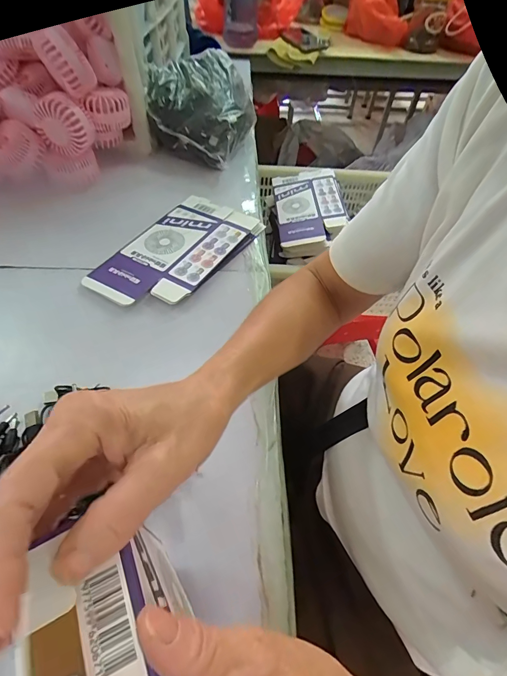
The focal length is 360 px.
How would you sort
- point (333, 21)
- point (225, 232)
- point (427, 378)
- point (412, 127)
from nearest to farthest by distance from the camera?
1. point (427, 378)
2. point (225, 232)
3. point (333, 21)
4. point (412, 127)

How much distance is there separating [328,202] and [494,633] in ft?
2.038

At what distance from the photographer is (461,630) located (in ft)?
0.939

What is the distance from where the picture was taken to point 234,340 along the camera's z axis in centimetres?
26.4

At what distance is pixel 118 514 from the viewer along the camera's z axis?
143mm

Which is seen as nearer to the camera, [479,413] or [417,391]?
[479,413]

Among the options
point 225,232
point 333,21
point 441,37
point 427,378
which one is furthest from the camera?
point 333,21

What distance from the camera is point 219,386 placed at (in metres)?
0.209

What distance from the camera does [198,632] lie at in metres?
0.137

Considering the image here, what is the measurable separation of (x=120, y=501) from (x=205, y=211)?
45.1 centimetres

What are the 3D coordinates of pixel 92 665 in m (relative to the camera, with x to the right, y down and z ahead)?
(-0.057, 0.115, 0.129)

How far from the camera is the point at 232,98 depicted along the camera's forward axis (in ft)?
1.968

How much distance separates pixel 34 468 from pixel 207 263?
35.3 centimetres

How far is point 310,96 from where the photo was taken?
3.899ft

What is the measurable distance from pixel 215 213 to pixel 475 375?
1.361 ft

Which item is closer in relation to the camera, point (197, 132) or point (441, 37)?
point (197, 132)

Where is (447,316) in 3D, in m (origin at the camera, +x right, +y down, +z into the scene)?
(0.115, -0.013, 0.216)

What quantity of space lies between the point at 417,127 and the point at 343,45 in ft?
2.064

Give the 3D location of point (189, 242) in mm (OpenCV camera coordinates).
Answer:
(-83, -125, 476)

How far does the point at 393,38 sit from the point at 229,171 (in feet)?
2.547

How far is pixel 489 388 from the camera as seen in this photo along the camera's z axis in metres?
0.192

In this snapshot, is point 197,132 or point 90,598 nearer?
point 90,598

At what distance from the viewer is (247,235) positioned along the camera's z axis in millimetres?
496
